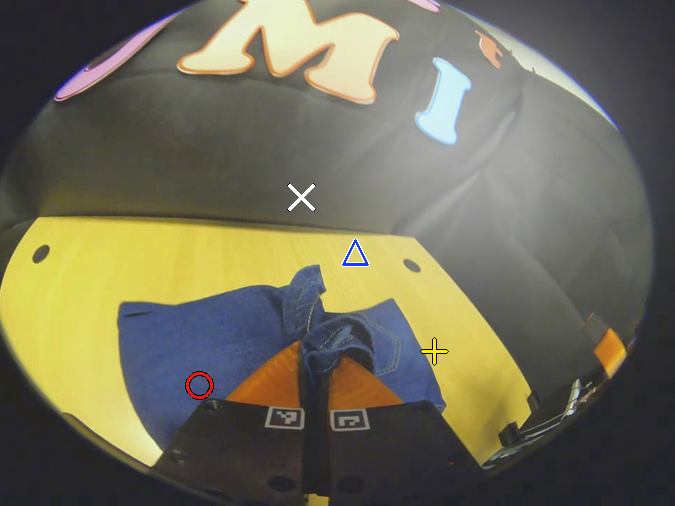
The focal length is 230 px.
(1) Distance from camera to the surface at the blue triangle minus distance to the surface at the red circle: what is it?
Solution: ~37.2cm
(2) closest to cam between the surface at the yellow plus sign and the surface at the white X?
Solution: The surface at the yellow plus sign
